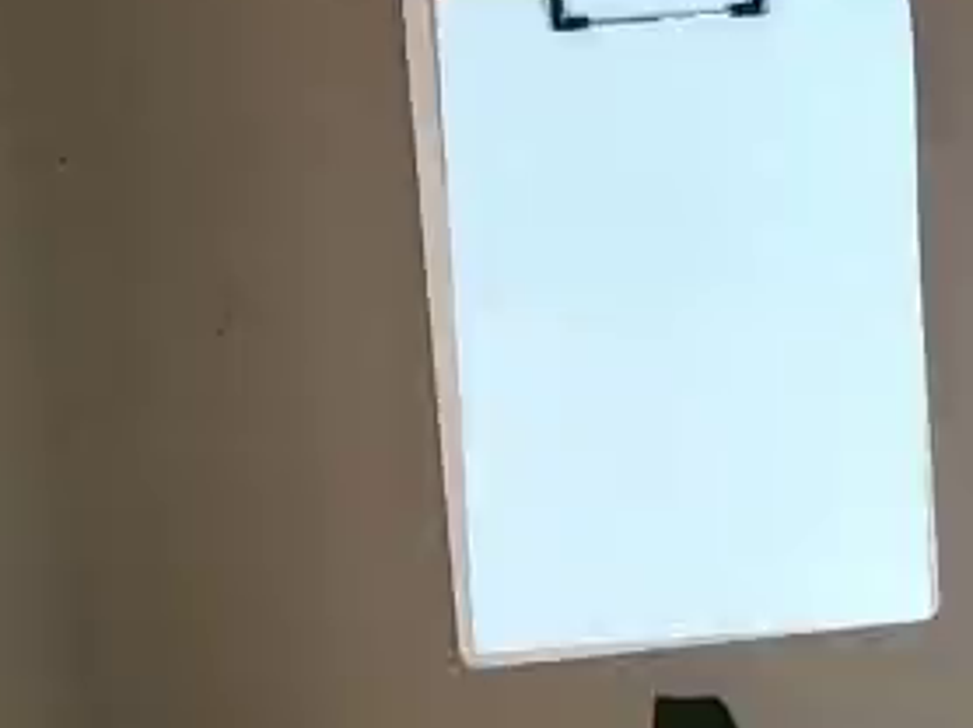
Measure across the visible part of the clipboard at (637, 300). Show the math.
Real size ≈ 21.8 cm
Endpoints: (432, 318), (917, 277)
Size in the image = √((917 − 432)² + (318 − 277)²) = 487 px
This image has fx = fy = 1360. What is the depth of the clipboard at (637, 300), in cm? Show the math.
Depth = focal length × real size / size in the image = 1360 × 21.8 / 487 = 60.9 cm
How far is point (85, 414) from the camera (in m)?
0.600
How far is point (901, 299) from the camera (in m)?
0.605
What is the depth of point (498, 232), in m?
0.599
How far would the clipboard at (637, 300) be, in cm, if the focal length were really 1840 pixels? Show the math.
Depth = focal length × real size / size in the image = 1840 × 21.8 / 487 = 82.4 cm
